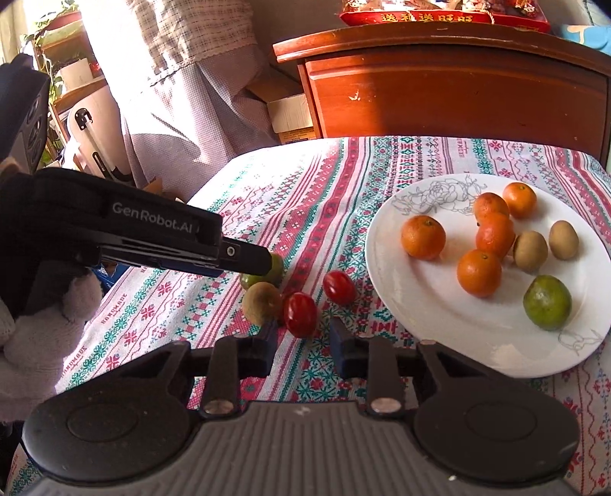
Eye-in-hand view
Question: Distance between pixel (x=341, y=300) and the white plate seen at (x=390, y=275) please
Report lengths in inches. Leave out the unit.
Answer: 1.4

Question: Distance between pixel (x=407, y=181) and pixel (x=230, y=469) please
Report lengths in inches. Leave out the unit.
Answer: 10.8

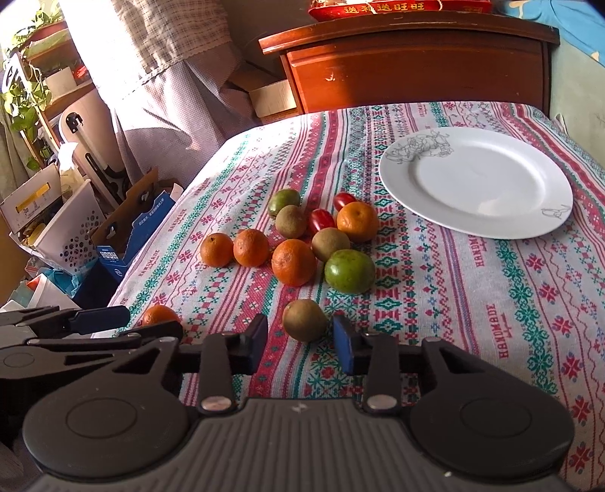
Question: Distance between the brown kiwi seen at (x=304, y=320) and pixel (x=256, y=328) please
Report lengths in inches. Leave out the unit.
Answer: 1.9

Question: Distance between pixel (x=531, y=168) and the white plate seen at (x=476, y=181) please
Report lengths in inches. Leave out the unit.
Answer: 2.9

